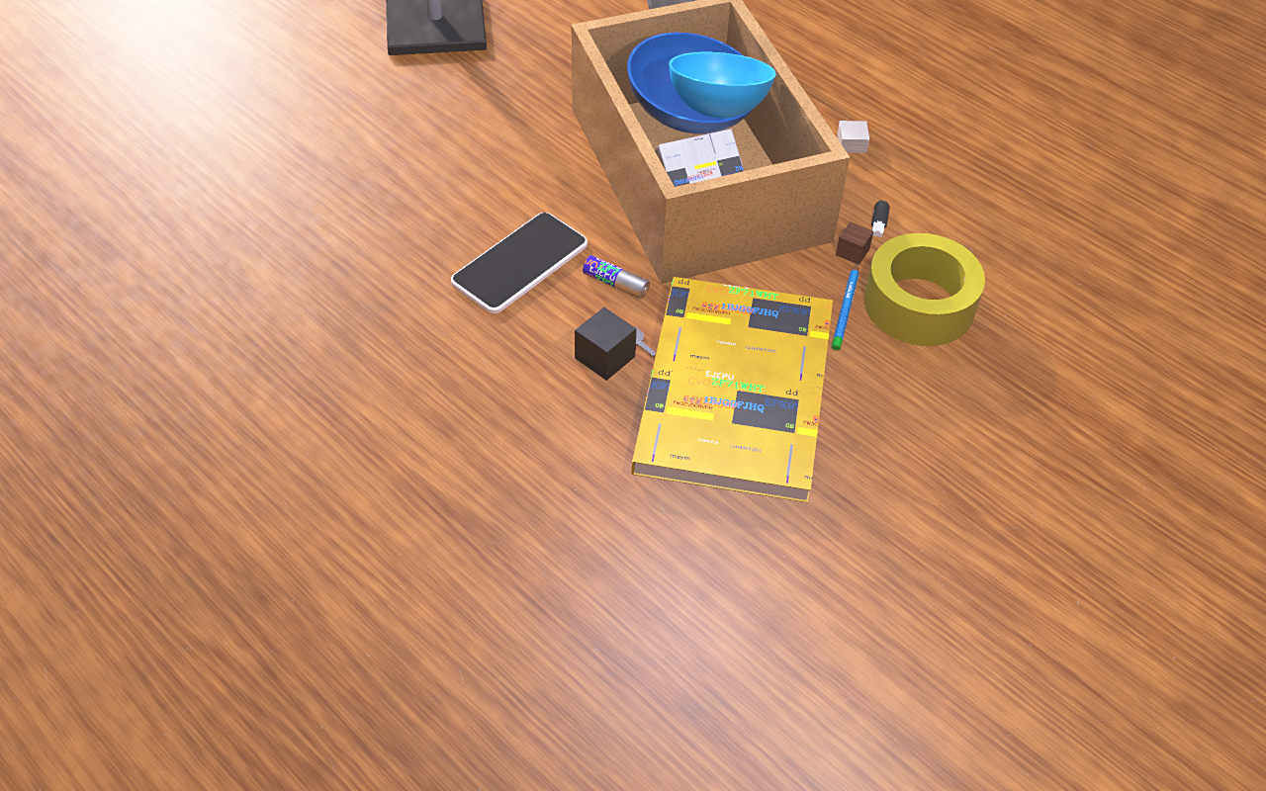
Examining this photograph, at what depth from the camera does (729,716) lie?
111.7 cm

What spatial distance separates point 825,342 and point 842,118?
38.0cm

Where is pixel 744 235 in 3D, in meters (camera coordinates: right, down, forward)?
(0.116, -0.167, 1.415)

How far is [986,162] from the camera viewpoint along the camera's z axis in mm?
1563

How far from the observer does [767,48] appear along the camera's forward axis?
149.2cm

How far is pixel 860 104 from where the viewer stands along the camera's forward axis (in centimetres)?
162.5

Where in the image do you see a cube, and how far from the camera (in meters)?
(605,343), 1.315 meters

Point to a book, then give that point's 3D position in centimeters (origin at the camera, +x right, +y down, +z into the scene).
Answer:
(736,390), at (10.0, -0.5, 131.1)

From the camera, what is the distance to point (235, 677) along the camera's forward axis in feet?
3.698

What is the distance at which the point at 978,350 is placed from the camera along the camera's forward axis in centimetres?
137.9

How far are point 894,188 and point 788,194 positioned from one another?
0.647 feet

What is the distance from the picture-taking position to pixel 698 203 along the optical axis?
1.354 m

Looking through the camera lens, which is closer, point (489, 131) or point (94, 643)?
point (94, 643)

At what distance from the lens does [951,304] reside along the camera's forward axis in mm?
1353

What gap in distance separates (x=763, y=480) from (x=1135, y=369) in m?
0.421

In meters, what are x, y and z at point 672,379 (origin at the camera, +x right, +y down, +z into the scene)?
(0.038, -0.016, 1.317)

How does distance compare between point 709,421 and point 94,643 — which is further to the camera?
point 709,421

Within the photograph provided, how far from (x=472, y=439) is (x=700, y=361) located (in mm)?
236
